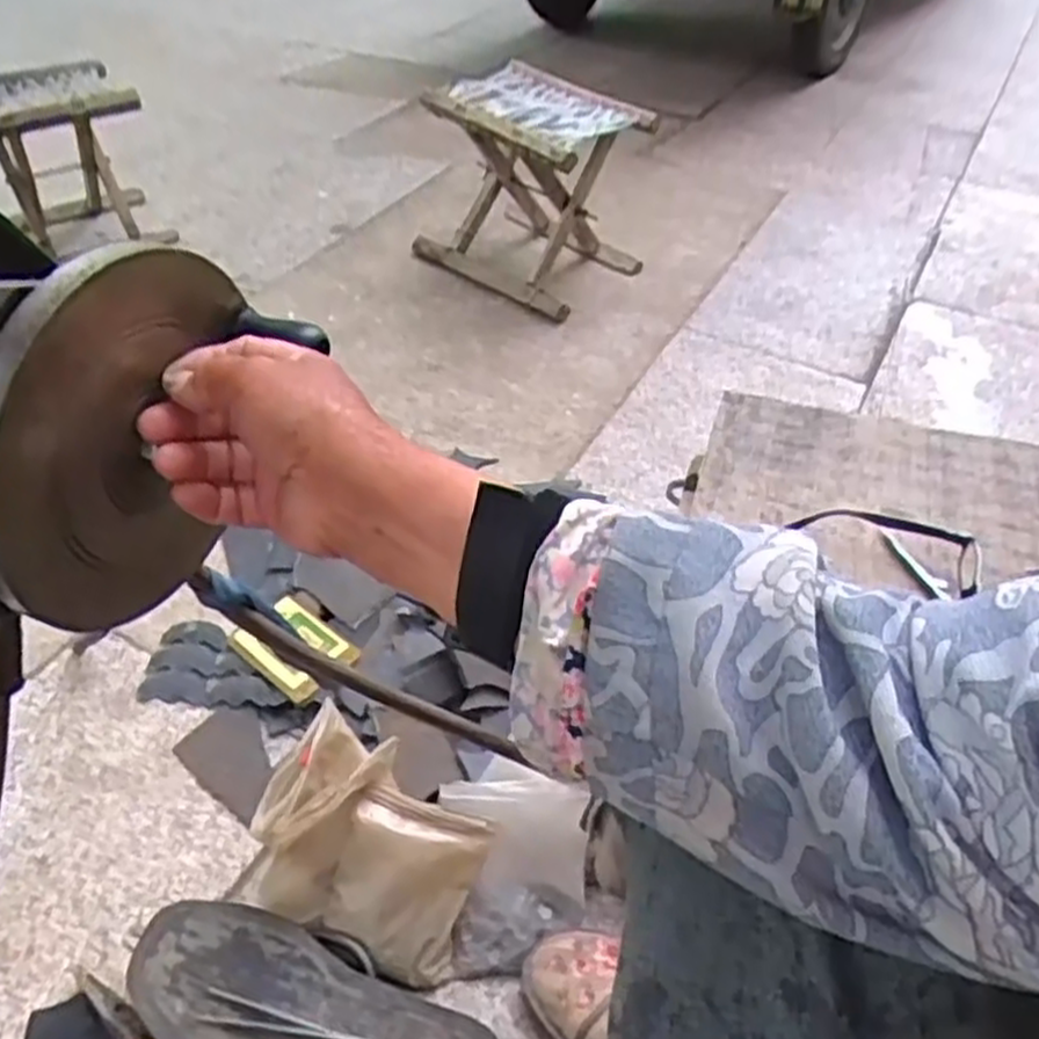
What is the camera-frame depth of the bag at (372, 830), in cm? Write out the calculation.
Opposite edges: (265, 790), (470, 890)
Actual span parallel to the image plane ≈ 17.8 cm
Apparent span = √((470 − 265)² + (890 − 790)²) = 228 px
Focal length ≈ 890 px
Distance = focal length × actual span ÷ apparent span = 890 × 17.8 ÷ 228 = 69.5 cm
